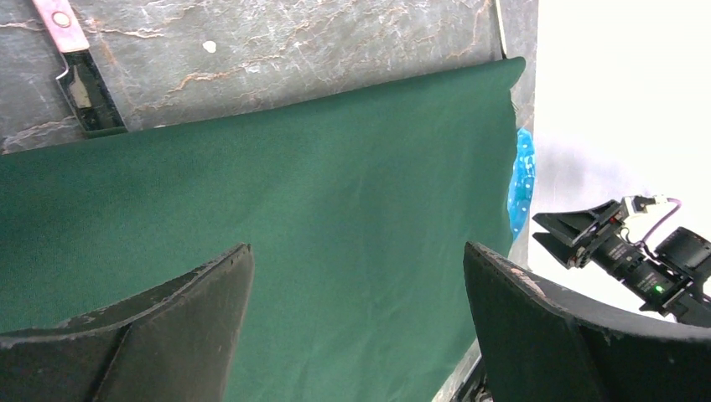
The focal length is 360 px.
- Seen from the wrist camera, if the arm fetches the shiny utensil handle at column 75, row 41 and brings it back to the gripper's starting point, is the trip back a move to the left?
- no
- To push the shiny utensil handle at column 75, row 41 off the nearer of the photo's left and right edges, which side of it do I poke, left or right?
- right
